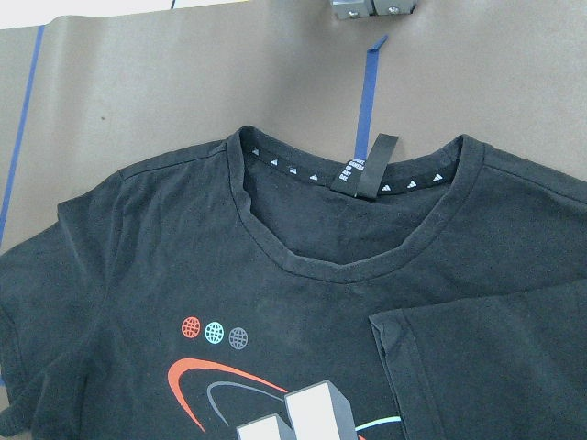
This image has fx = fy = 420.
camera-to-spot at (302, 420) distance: 0.327 m
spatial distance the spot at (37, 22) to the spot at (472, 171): 0.521 m
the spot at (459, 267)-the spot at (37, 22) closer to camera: the spot at (459, 267)
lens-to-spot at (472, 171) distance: 0.300 m
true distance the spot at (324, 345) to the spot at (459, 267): 0.117 m
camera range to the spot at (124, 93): 0.440 m
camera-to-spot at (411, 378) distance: 0.301 m
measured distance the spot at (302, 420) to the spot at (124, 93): 0.357 m
